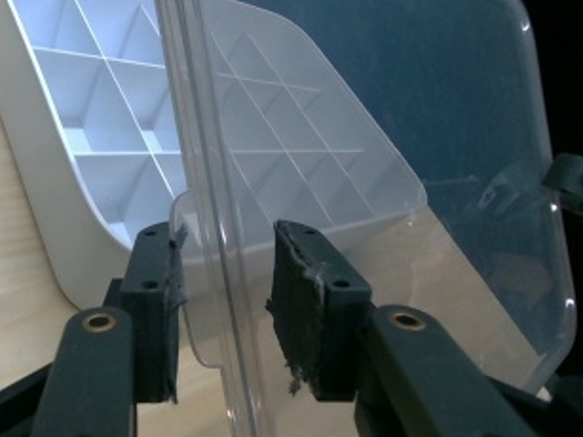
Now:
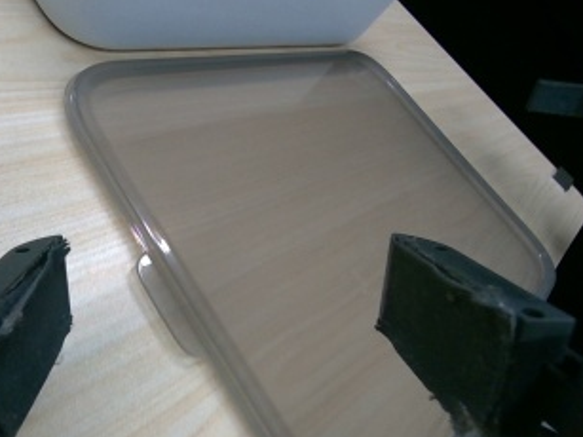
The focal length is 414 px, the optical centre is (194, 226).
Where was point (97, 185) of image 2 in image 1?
out of view
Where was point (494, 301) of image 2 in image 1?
on the gripper
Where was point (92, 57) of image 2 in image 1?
hidden
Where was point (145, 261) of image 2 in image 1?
out of view
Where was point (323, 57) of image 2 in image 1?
hidden
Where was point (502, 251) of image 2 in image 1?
out of view
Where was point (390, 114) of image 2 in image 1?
hidden
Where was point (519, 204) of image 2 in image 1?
hidden
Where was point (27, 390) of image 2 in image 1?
on the gripper
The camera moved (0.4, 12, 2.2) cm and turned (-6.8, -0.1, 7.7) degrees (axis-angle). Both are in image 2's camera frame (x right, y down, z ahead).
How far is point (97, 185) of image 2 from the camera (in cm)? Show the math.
Match in image 1: out of view, so can't triangulate
Depth by eye ≈ 17.1 cm
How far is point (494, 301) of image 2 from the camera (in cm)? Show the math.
Match in image 1: it moves with the camera, so can't triangulate
Depth by eye ≈ 6.7 cm
